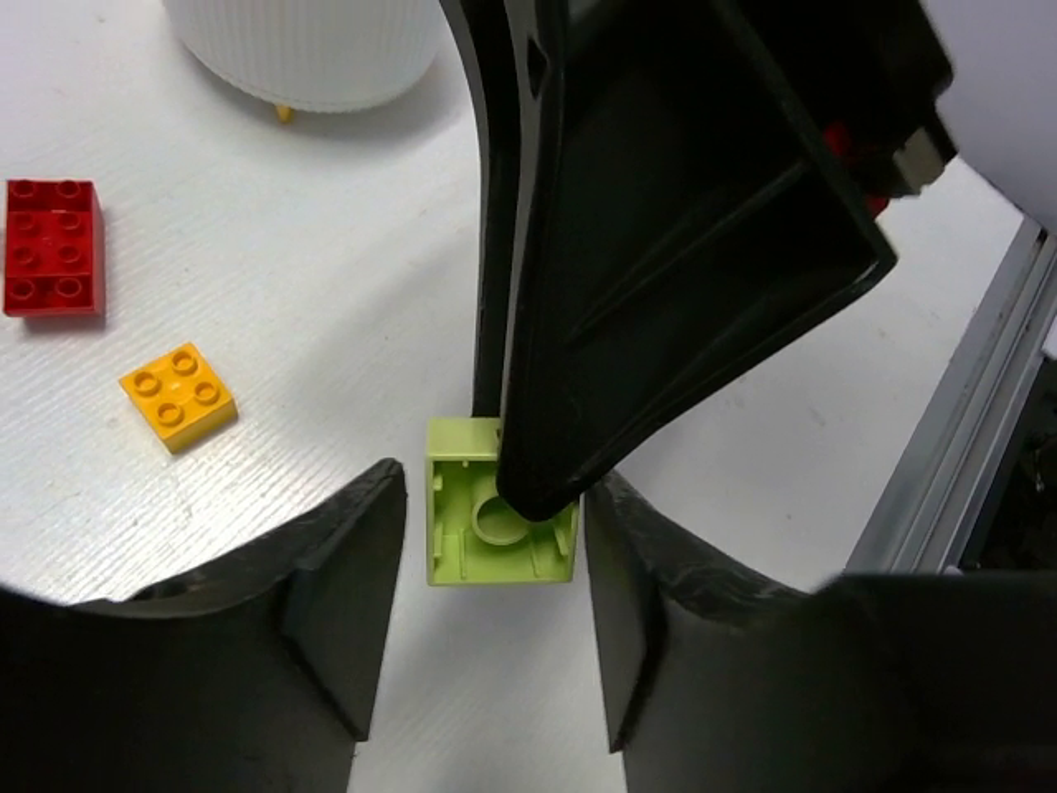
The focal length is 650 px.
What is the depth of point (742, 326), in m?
0.118
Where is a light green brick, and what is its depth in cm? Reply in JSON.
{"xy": [479, 541], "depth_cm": 13.8}
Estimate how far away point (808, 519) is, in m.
0.353
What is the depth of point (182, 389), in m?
0.262
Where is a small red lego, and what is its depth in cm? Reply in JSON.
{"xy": [53, 251], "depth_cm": 26.6}
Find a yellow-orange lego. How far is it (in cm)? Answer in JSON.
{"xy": [185, 403], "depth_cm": 26.0}
